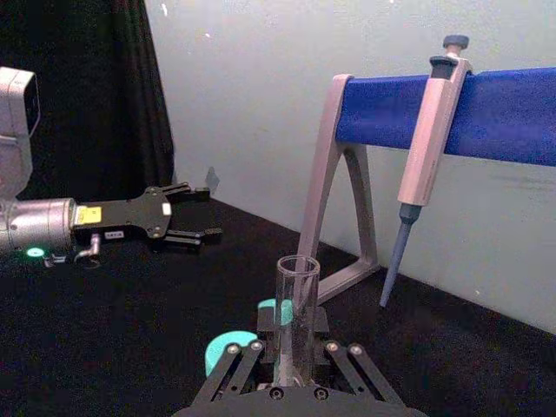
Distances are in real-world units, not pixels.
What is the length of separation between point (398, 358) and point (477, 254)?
17.0cm

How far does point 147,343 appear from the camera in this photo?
370 mm

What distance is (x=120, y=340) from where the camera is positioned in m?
0.38

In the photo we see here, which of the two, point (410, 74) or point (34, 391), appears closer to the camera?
point (34, 391)

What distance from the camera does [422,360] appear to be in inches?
13.21

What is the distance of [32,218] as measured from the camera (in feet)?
1.07

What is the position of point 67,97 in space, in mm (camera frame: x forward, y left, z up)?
(835, 514, 274)

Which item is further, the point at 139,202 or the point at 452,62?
the point at 139,202

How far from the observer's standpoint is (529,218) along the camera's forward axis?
0.36 meters

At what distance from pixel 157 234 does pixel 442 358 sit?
31.3 centimetres

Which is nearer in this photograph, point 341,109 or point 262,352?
point 262,352

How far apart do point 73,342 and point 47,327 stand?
2.22 inches

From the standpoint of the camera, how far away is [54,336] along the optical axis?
386 millimetres

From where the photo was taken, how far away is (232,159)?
0.77 m

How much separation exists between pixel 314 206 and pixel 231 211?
1.331ft

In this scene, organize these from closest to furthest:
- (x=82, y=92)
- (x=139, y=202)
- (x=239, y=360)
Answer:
(x=239, y=360) < (x=139, y=202) < (x=82, y=92)

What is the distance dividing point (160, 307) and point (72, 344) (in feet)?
0.33

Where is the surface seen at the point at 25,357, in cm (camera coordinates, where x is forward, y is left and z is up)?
(35.6, 26.3, -15.6)

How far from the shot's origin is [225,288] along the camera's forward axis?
0.47 meters

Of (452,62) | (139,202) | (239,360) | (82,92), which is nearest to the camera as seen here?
(239,360)

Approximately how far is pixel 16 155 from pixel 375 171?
0.42m

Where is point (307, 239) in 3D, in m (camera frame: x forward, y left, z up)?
(0.408, -0.038, -0.036)

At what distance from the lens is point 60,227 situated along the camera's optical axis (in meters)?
0.33
